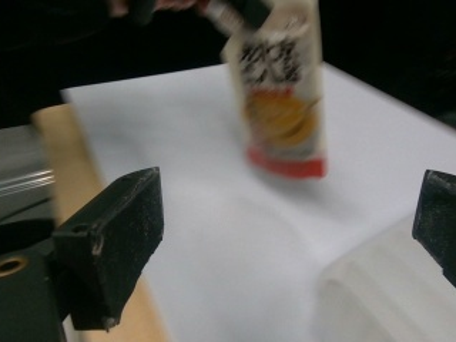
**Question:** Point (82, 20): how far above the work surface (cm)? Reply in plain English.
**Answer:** It's 15.7 centimeters up.

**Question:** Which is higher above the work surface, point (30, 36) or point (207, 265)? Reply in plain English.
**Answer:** Point (30, 36) is higher.

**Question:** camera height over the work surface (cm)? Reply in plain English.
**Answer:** It's 24.4 centimeters up.

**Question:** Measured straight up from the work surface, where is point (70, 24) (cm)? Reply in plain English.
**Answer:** It's 15.2 centimeters up.

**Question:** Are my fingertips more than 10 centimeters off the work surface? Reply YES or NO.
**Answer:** YES.

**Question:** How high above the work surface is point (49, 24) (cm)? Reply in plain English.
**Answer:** It's 15.3 centimeters up.

